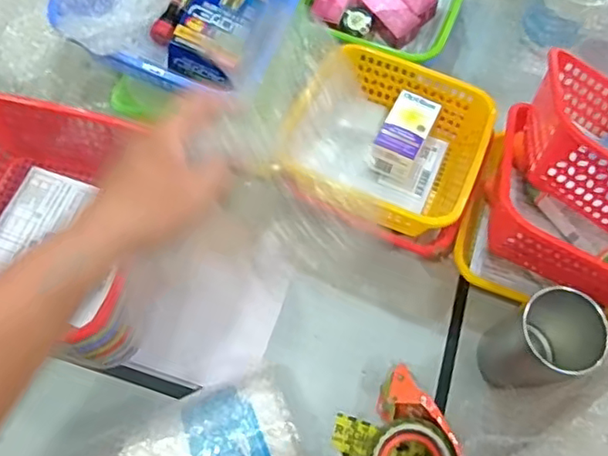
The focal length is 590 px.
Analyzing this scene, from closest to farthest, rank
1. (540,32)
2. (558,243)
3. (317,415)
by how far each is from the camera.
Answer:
(558,243)
(317,415)
(540,32)

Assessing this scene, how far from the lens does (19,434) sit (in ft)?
2.352

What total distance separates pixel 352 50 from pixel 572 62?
0.272 m

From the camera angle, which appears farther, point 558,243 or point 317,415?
point 317,415

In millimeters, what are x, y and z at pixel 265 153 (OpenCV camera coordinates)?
(-47, -96, 750)

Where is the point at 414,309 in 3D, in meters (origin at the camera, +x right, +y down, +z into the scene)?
(0.145, 0.104, 0.766)

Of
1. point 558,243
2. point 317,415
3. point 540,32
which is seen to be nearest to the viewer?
point 558,243

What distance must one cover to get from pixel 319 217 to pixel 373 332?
162 millimetres

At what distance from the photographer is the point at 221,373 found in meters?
0.714

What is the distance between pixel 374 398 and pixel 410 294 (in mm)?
137

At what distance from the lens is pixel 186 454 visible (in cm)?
58.1

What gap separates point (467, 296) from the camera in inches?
29.88

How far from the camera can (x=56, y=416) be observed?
2.362 ft

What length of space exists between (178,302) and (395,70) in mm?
402

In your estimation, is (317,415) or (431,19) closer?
(317,415)

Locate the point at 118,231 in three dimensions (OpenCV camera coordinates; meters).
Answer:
(-0.111, 0.001, 0.365)

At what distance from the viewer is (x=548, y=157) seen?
1.906 feet

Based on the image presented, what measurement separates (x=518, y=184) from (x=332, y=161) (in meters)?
0.237

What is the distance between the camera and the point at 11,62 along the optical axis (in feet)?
2.368

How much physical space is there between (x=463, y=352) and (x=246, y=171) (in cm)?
35.4

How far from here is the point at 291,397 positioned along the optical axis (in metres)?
0.720

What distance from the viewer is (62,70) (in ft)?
2.417
